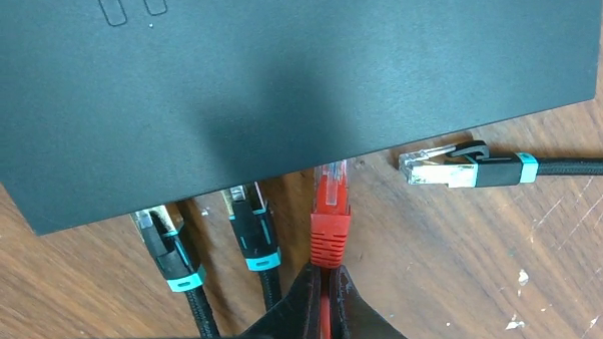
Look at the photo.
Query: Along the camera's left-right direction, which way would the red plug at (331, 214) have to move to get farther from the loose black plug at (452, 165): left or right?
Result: left
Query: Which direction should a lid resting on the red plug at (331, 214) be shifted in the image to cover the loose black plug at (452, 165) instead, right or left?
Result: right
